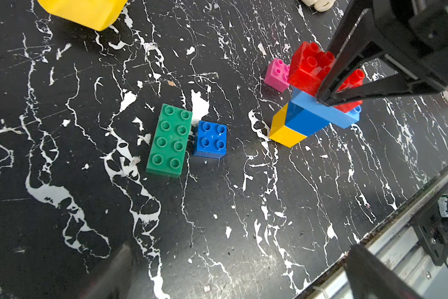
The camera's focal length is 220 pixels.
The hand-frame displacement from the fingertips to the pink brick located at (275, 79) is 47 mm to the right, 12 mm up and 237 mm forward.
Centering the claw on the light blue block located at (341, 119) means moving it 94 mm to the right and 5 mm up.
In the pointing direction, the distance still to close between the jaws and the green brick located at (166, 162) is 109 mm.
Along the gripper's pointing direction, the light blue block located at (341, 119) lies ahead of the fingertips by 127 mm.
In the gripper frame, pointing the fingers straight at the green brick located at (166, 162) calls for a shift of 70 mm to the left and 28 mm down.
